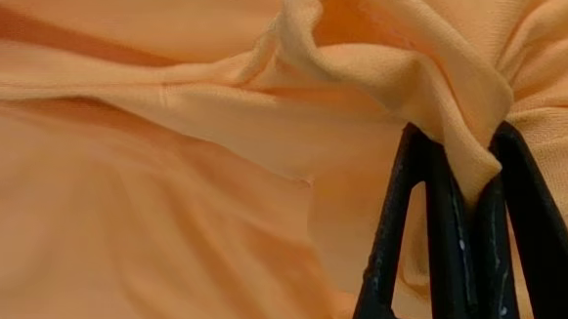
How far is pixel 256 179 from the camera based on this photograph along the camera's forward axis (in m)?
0.19

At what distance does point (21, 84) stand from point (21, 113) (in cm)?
1.4

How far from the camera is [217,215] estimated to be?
7.63 inches

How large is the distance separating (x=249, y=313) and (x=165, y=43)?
8.2 centimetres

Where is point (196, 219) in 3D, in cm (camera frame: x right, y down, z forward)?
(-2.5, 1.8, 19.6)

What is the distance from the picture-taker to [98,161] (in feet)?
0.67

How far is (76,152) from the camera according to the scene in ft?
0.67

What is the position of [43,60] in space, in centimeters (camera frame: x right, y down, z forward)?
(-6.8, -2.9, 19.8)

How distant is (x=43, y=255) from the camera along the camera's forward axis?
232 millimetres

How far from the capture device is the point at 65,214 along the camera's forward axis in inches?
8.61

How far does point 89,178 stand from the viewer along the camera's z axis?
0.21 m

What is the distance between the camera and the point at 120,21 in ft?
0.61

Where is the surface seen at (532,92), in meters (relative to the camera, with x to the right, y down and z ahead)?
(0.059, -0.016, 0.142)

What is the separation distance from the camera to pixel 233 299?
197 millimetres
